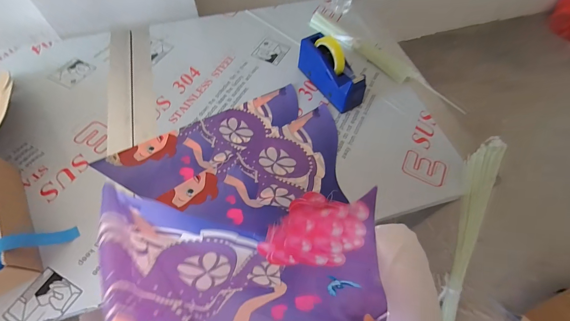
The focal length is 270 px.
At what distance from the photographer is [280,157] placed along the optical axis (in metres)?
0.637

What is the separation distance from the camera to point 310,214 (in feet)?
1.848

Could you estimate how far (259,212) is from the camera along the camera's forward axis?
570 millimetres

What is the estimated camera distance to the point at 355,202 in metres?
0.585

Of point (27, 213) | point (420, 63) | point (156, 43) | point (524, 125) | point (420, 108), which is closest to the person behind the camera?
point (27, 213)

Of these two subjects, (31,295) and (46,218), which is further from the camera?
(46,218)

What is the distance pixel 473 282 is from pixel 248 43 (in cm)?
118.5

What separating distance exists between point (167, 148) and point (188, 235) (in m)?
0.275

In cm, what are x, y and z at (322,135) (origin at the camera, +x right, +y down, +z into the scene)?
(9.2, -6.1, 67.3)

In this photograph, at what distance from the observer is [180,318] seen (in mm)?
271

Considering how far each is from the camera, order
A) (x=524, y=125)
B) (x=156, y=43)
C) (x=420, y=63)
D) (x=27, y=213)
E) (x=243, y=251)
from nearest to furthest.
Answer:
(x=243, y=251), (x=27, y=213), (x=156, y=43), (x=420, y=63), (x=524, y=125)

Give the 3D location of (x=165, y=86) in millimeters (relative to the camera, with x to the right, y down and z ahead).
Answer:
(-329, -205, 747)

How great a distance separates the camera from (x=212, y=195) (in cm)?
58.6

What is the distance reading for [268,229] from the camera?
1.780ft

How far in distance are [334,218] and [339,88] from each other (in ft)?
1.047

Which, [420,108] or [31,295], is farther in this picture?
[420,108]

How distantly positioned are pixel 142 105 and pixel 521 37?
2153 mm

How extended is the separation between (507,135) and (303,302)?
1.794 metres

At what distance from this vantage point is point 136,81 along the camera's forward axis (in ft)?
2.482

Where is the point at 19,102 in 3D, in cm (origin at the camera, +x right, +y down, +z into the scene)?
(-67.4, -14.6, 68.7)

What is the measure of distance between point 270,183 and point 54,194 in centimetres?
46.6

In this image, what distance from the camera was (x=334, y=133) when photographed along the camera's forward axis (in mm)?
675

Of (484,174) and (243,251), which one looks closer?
(243,251)
